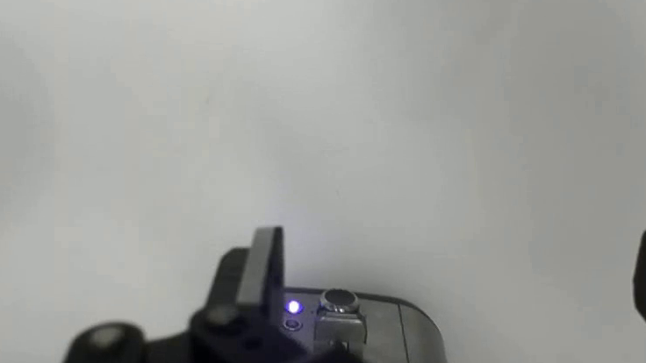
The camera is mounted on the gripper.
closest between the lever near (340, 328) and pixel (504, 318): The lever near (340, 328).
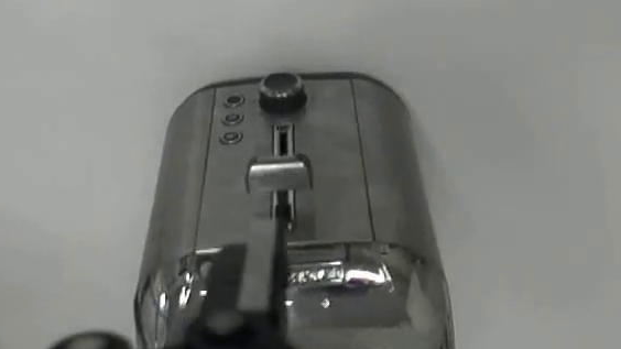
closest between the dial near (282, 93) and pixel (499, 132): The dial near (282, 93).
